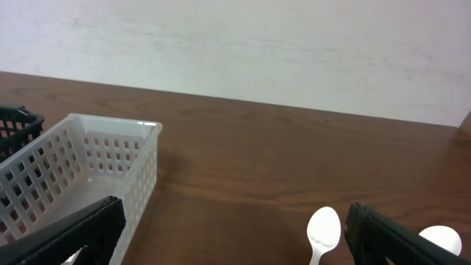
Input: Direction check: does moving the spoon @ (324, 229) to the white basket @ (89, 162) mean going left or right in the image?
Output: left
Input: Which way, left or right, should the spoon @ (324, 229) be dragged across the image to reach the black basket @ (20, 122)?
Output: left
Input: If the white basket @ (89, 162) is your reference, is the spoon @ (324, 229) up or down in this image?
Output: down
